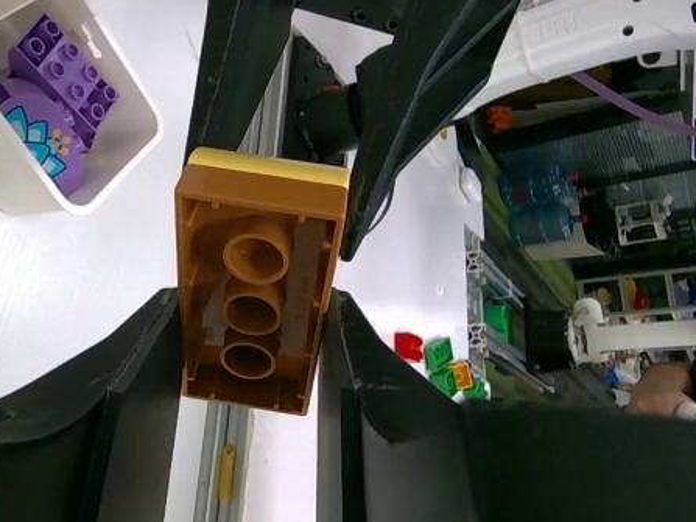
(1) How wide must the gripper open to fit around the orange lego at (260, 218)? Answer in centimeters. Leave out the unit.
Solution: 3.1
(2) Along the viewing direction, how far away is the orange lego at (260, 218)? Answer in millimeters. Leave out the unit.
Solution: 119
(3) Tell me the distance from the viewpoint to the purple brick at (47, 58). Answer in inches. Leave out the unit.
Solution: 13.0
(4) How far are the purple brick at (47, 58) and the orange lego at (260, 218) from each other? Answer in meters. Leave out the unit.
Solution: 0.259
